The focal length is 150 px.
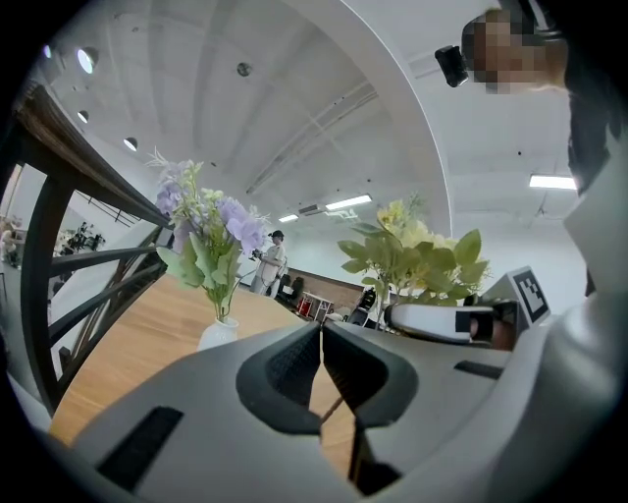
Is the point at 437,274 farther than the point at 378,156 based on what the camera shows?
No

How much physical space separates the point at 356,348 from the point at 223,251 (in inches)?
6.67

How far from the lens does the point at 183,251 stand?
0.458 feet

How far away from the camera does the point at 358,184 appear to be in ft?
9.353

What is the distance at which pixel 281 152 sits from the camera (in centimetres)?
261.9

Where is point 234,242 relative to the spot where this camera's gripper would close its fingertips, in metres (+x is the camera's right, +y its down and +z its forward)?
(-0.103, -0.064, 0.052)

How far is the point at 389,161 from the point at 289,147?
179.9 cm

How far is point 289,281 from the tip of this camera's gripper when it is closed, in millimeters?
5533

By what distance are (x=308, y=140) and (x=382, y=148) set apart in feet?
4.009

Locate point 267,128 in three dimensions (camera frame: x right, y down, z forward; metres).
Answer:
(-0.833, -2.164, 2.100)

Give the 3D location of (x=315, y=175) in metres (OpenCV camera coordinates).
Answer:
(0.016, -1.670, 3.054)

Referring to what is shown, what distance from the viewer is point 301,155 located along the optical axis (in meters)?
2.574

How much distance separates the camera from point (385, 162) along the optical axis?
2.118 m

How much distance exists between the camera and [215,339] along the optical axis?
16.9 centimetres

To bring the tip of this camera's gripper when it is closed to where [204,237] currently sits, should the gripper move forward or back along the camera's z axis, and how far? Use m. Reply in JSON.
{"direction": "forward", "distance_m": 0.037}

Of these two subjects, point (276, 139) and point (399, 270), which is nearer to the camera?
point (399, 270)

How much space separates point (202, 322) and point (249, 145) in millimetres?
3494

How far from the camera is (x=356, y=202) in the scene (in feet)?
9.268

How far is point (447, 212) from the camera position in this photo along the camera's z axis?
1261mm

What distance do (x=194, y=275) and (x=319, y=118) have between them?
259.0 centimetres

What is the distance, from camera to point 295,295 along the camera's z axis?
5.028 meters

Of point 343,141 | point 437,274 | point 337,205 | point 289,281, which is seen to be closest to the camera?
point 437,274

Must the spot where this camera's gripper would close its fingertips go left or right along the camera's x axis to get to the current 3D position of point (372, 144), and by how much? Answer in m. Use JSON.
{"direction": "right", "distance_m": 0.882}

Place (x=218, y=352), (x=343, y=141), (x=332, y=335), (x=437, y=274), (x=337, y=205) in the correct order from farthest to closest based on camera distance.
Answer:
(x=337, y=205) > (x=343, y=141) > (x=437, y=274) > (x=332, y=335) > (x=218, y=352)

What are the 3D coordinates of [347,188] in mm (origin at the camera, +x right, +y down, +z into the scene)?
(733, -1396, 3096)

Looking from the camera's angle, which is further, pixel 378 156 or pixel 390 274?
pixel 378 156

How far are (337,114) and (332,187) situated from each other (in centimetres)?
167.2
